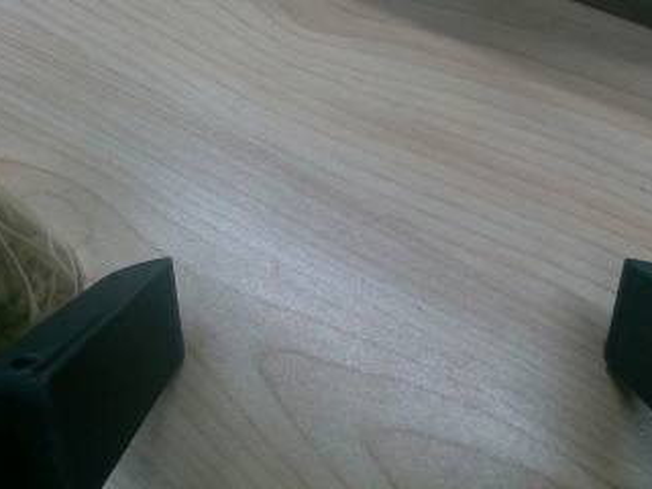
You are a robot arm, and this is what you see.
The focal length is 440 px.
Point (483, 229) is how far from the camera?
3.8 inches
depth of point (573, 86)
4.5 inches
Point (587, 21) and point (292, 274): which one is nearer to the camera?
point (292, 274)
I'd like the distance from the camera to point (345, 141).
4.3 inches
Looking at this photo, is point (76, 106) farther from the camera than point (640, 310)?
yes
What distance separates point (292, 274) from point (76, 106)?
3.1 inches
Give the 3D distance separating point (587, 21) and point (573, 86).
1.1 inches
